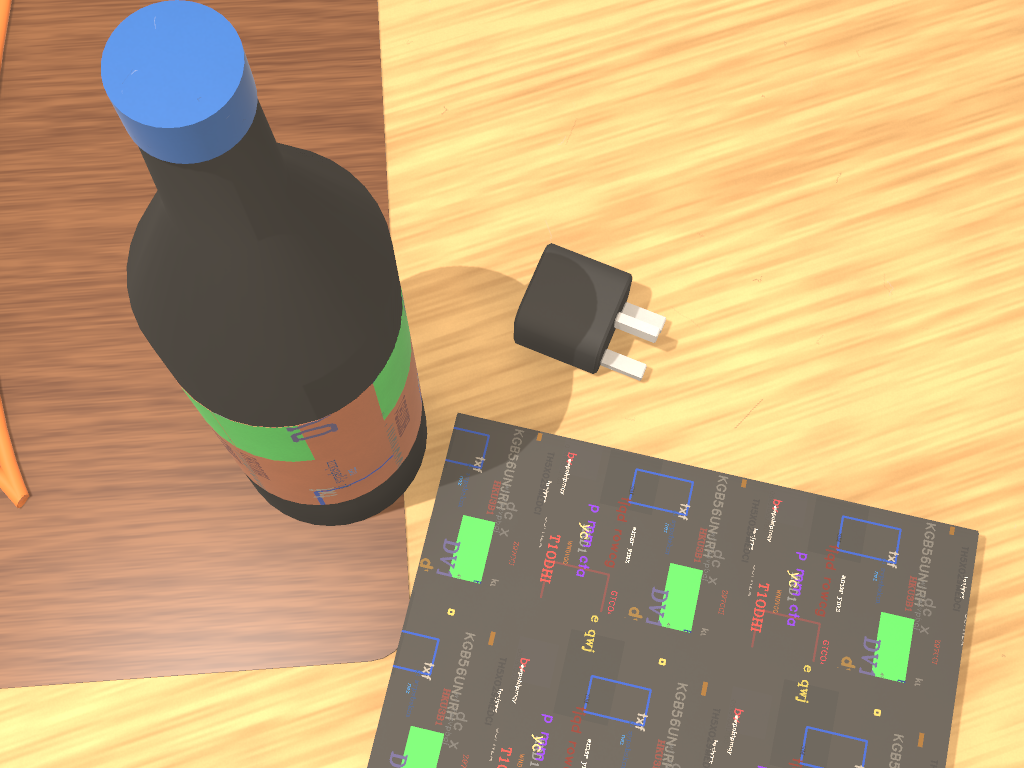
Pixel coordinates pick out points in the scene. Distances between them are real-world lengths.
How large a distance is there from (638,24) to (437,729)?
319mm

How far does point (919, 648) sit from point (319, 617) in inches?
9.08

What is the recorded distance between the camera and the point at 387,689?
549mm

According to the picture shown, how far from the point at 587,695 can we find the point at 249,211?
27.1 cm

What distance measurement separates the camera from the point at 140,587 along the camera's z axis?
1.889 ft

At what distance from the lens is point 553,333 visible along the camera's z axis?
0.575 meters

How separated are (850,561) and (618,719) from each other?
109mm

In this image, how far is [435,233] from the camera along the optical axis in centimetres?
62.2

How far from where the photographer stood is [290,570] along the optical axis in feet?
1.896

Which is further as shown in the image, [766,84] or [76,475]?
[766,84]

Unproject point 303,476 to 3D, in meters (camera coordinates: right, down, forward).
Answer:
(-0.071, 0.032, 0.500)

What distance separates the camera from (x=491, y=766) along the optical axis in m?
0.542

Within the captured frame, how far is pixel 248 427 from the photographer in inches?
17.43

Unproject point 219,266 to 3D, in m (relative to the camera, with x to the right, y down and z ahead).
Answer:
(-0.073, -0.030, 0.367)

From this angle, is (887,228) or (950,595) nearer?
(950,595)

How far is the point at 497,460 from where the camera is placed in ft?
1.888

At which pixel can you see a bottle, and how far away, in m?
(264, 277), 0.372 m
